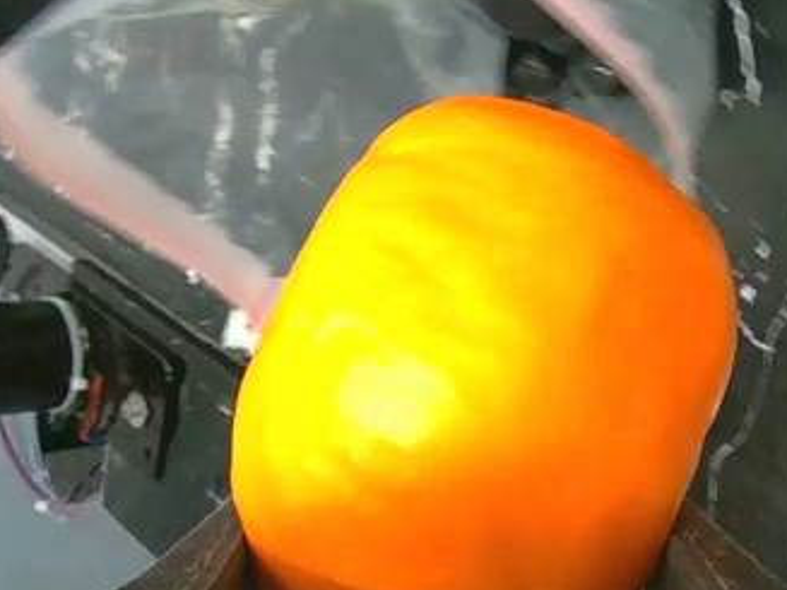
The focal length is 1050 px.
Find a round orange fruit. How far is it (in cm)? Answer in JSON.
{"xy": [489, 379], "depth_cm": 11.0}
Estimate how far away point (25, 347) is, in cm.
54.9
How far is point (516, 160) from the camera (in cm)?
12.2
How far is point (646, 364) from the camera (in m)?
0.117
